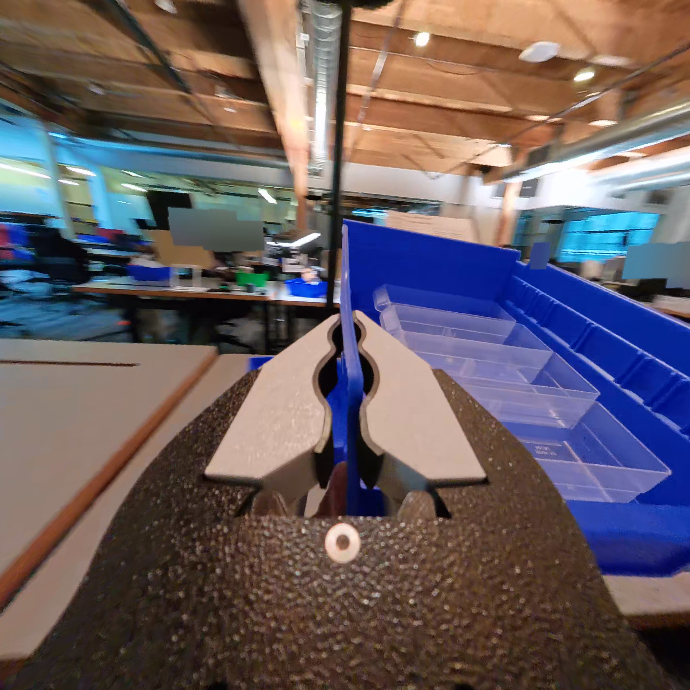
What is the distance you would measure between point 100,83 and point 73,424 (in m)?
6.754

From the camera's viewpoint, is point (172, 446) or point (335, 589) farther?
point (172, 446)

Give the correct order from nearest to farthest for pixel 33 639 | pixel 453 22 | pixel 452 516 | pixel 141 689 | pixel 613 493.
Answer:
pixel 141 689 → pixel 452 516 → pixel 613 493 → pixel 33 639 → pixel 453 22

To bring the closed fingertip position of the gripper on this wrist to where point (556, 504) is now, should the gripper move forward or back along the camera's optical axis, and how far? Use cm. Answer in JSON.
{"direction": "back", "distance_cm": 9.3}

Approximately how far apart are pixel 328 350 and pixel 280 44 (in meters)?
4.042

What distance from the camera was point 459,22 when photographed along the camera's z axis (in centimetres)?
269.4

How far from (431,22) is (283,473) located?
4069mm

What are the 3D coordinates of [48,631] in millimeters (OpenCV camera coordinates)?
(-282, 272, 275)

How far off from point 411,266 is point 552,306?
0.480 feet

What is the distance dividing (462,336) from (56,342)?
1153 mm

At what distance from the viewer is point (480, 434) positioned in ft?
0.245

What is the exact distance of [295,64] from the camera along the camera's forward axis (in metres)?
3.151

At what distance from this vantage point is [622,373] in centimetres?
20.8

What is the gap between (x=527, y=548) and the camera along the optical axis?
53mm

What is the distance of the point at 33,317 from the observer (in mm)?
3431

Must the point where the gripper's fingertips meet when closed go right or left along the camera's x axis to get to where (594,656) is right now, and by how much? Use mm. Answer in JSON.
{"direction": "right", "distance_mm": 34}

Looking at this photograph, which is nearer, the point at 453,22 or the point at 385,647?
the point at 385,647

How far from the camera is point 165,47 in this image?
11.504 feet

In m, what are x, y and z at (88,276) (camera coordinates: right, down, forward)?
(-3.366, -0.899, 3.800)

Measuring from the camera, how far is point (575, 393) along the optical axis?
0.695 feet

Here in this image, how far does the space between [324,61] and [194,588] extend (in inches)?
147.53

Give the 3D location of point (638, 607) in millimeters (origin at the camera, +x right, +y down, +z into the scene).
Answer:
(333, 298, 328)

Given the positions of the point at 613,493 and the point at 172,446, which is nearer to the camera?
the point at 172,446

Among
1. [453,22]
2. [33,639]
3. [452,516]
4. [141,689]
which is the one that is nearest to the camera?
[141,689]

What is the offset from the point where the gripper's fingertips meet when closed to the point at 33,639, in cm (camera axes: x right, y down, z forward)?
(-28.7, 28.6, 11.4)

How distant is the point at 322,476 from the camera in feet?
0.244

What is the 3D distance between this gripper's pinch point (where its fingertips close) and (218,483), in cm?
10.3
